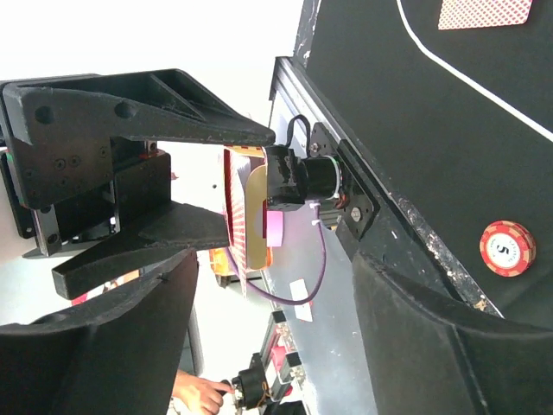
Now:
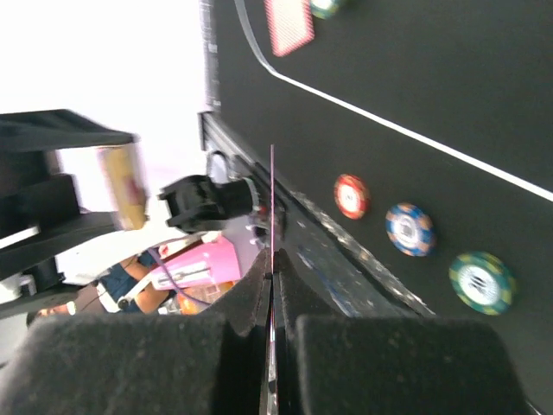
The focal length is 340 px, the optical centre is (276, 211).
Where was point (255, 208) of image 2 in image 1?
[335, 195]
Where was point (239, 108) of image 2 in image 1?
[342, 71]
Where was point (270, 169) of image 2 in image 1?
[368, 157]
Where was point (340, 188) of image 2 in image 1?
[492, 233]
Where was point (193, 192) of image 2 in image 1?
[275, 167]
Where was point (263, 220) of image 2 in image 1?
[338, 208]
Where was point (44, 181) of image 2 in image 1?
[141, 161]
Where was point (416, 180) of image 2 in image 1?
out of view
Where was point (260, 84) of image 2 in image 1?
[389, 53]
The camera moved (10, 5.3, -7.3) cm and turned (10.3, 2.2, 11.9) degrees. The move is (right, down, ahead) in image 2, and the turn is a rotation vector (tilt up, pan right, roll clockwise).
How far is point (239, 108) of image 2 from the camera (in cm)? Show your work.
Same point in image 1: (342, 71)
Lens distortion: small
With the camera's turn undone = (342, 71) rotated by (-10.3, -2.2, -11.9) degrees = (303, 130)
Disparity in x = 303 − 239 = 64 px
Pixels from centre = 303 − 276 = 27 px
Depth = (focal length × move right − pixels from centre × move ahead) ÷ disparity = (340 × 10 − 27 × (-7.3)) ÷ 64 = (3400 − (-197.1)) ÷ 64 = 3597.1 ÷ 64 = 56.2 cm
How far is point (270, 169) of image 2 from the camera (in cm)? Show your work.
Same point in image 1: (368, 157)
Lens distortion: small
With the camera's turn undone = (368, 157) rotated by (-10.3, -2.2, -11.9) degrees = (346, 202)
Disparity in x = 346 − 270 = 76 px
Pixels from centre = 346 − 276 = 70 px
Depth = (focal length × move right − pixels from centre × move ahead) ÷ disparity = (340 × 10 − 70 × (-7.3)) ÷ 76 = (3400 − (-511)) ÷ 76 = 3911 ÷ 76 = 51.5 cm
